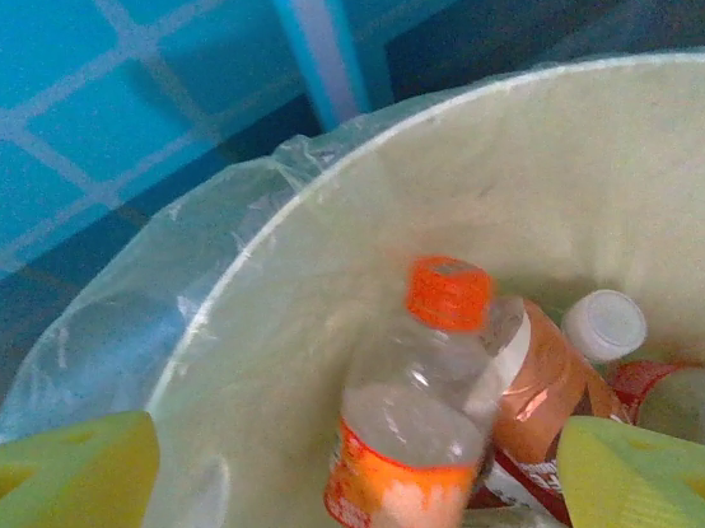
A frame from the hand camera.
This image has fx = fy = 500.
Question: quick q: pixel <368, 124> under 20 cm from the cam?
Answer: yep

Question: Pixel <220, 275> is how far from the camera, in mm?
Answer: approximately 135 mm

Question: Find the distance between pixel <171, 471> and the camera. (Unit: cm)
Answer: approximately 13.4 cm

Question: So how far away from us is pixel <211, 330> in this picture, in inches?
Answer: approximately 5.3 in

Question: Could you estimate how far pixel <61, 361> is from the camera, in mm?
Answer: approximately 114 mm

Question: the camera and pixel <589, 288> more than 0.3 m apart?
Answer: nope

